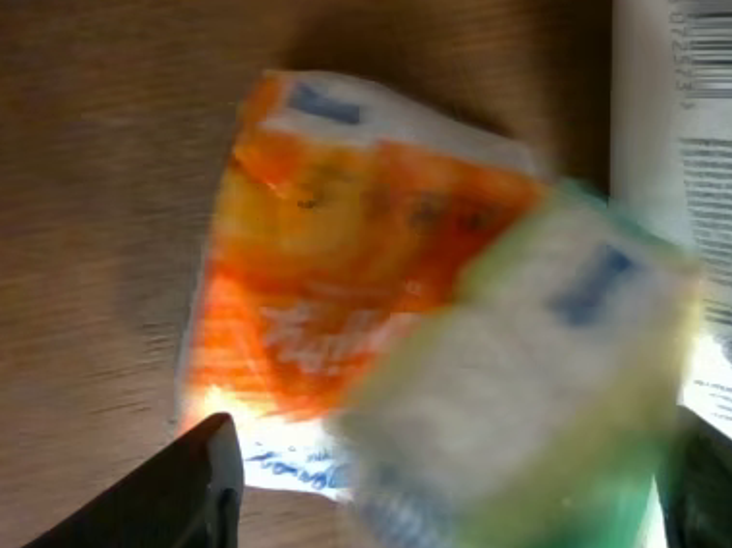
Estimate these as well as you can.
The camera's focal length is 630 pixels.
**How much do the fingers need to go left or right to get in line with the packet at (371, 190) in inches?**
0.4 inches left.

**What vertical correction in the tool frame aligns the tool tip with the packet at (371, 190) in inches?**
1.4 inches up.

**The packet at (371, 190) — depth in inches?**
Around 3.6 inches.

